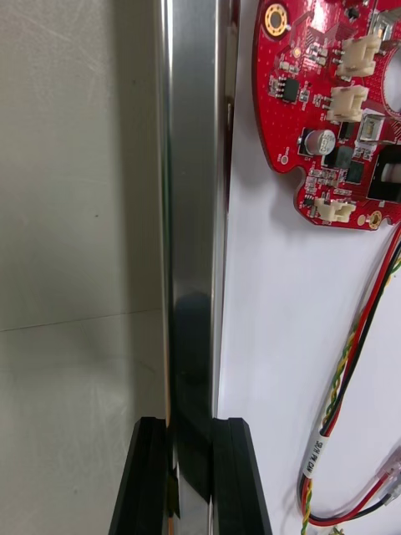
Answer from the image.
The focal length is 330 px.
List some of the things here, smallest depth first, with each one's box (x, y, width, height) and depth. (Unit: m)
1. red circuit board: [252, 0, 149, 230]; 0.087 m
2. multicolored wire cable: [299, 225, 102, 310]; 0.138 m

